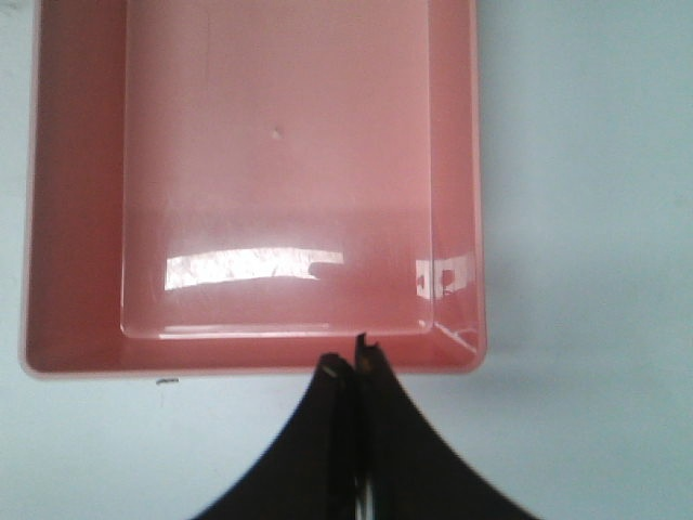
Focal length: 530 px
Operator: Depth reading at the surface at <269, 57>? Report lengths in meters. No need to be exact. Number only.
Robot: 0.38
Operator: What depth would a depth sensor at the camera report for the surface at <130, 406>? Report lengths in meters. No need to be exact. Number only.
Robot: 0.37
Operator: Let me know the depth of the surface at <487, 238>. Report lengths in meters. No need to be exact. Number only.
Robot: 0.38
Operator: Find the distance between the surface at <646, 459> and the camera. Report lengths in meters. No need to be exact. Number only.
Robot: 0.37
